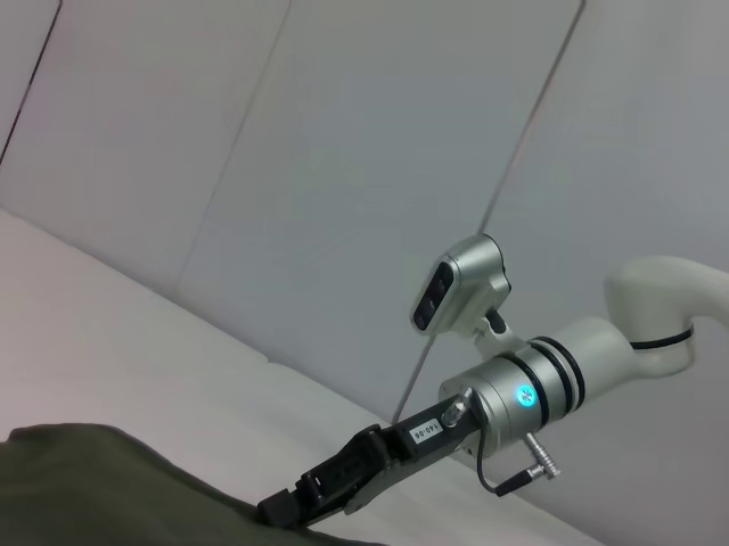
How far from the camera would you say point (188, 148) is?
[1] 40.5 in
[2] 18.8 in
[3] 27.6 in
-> 1
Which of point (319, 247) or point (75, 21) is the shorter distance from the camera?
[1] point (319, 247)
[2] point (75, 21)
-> 1
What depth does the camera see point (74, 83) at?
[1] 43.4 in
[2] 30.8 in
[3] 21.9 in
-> 1
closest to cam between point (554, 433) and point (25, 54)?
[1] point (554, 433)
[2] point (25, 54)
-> 1
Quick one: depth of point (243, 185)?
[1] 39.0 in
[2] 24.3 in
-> 1
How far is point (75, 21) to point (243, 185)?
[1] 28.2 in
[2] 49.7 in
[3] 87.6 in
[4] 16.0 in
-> 4
